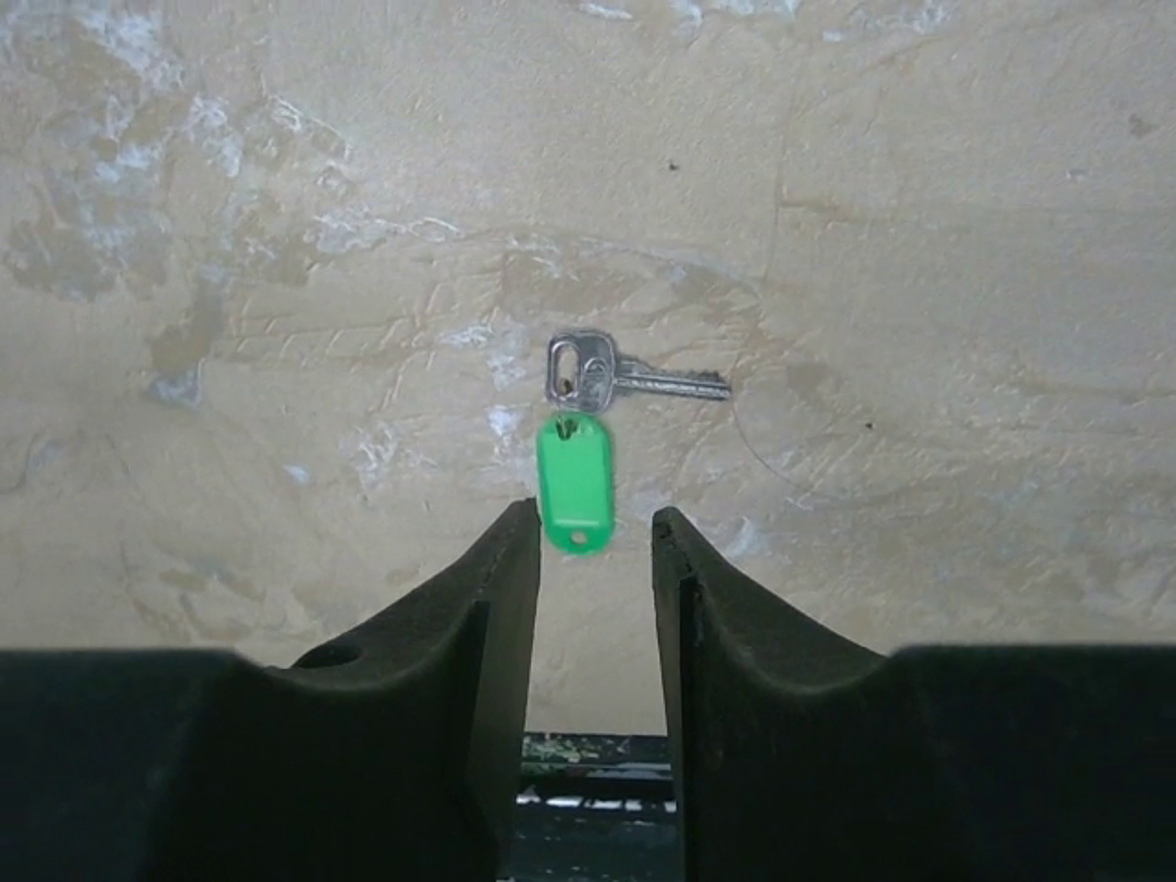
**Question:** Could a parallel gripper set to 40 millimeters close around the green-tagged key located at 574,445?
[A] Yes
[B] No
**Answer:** A

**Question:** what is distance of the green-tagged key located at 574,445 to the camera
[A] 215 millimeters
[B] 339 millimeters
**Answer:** A

